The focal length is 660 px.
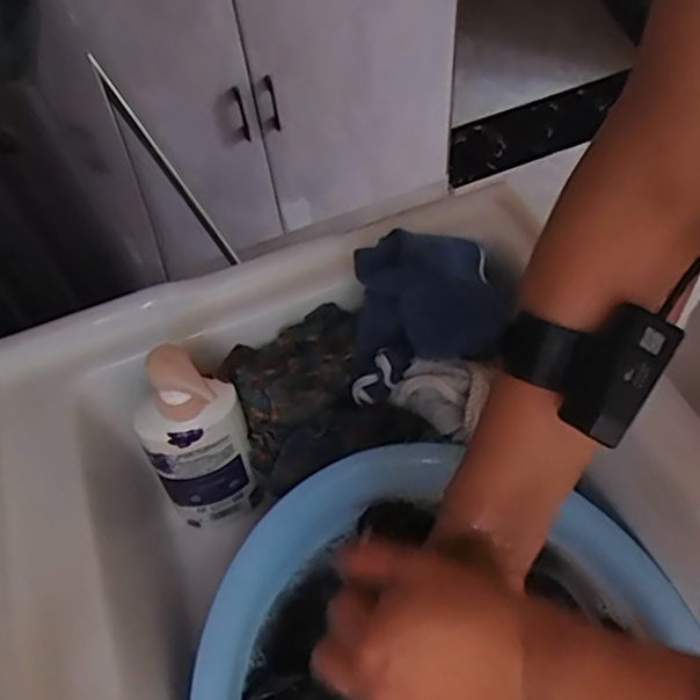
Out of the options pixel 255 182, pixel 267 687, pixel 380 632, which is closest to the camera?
pixel 380 632

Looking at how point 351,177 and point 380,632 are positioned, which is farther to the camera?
point 351,177

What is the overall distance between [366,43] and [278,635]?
1.095 meters

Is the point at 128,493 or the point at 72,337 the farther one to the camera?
the point at 128,493

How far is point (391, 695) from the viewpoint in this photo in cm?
32.6

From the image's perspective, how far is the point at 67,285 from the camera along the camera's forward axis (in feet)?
2.849

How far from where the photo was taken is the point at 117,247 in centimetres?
90.0

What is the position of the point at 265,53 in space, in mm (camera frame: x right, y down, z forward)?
(-150, -528, 1186)

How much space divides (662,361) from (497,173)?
5.143ft

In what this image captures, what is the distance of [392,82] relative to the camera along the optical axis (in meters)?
1.375

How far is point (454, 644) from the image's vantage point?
1.047 ft

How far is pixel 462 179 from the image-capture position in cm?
177.8

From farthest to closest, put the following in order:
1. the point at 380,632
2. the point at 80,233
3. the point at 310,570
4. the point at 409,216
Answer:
the point at 409,216 > the point at 80,233 > the point at 310,570 > the point at 380,632

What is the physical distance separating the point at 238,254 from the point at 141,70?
1.635ft

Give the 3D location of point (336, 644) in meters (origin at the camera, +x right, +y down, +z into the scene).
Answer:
(-0.007, 0.157, 0.353)

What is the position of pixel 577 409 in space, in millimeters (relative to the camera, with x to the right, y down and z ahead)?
(118, 31, 344)

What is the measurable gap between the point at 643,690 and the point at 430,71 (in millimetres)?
1342

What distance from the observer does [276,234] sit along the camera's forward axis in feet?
5.169

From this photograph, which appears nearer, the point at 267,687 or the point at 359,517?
the point at 267,687

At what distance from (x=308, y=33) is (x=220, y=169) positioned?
0.343 m

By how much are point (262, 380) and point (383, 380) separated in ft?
0.331

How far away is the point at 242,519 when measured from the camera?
649 millimetres

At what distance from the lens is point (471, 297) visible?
0.542 metres
